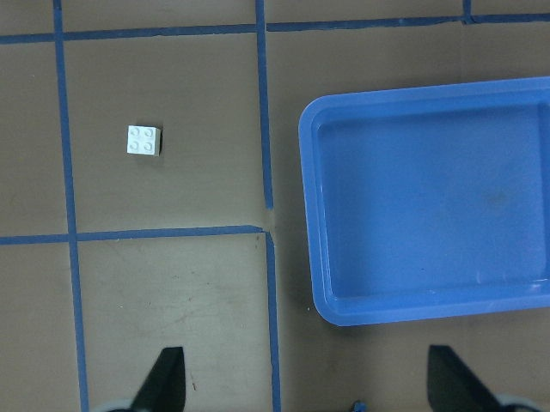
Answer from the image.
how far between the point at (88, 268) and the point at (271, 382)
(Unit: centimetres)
It comes to 26.6 centimetres.
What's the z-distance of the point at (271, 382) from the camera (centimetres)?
Estimated at 49.9 centimetres.
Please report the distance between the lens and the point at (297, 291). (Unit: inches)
I'd say 19.4 inches.
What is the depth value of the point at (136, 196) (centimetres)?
Approximately 48.4 centimetres.
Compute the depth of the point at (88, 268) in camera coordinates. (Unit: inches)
Roughly 19.2 inches.
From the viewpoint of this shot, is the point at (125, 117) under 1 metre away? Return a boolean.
true
